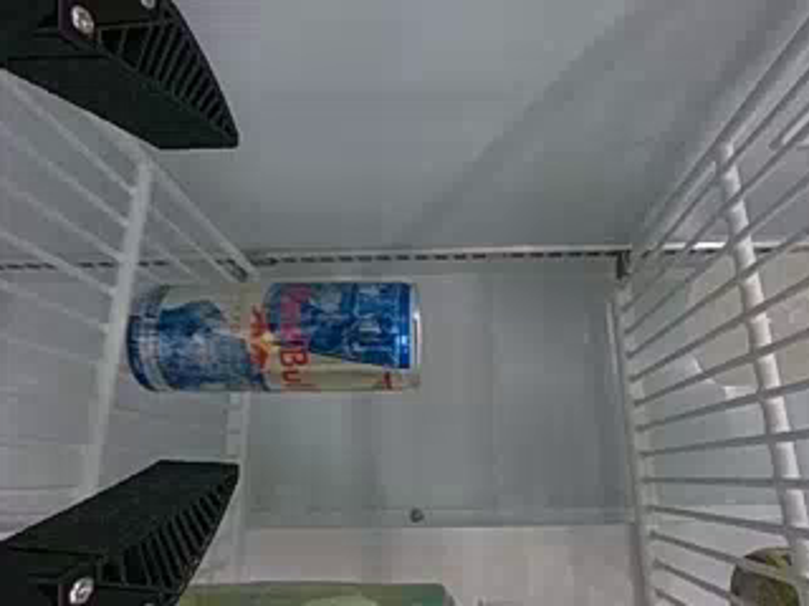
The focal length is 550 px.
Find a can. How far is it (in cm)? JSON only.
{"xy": [276, 334], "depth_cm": 24.5}
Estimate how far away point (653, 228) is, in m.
0.347
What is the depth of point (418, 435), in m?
0.402
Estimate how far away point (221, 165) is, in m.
0.288
